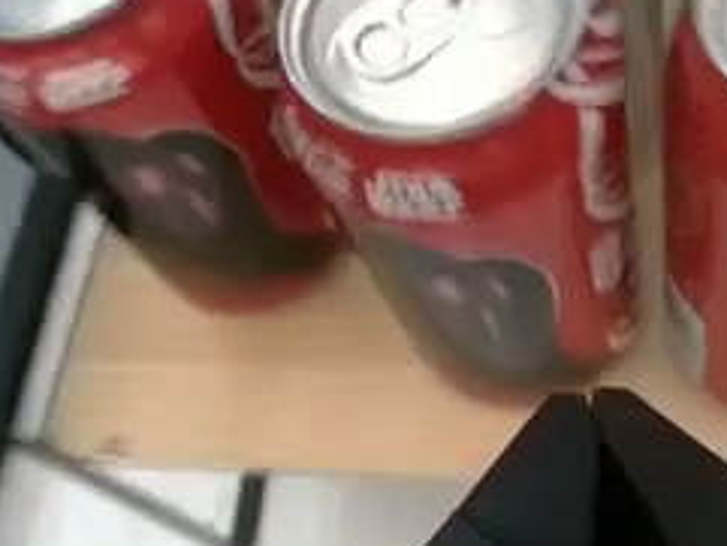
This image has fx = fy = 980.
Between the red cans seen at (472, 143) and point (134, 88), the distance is 2.9 inches.
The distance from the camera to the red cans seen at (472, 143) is 6.2 inches.
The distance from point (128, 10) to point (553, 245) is 3.6 inches.
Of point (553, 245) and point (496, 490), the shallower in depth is point (496, 490).
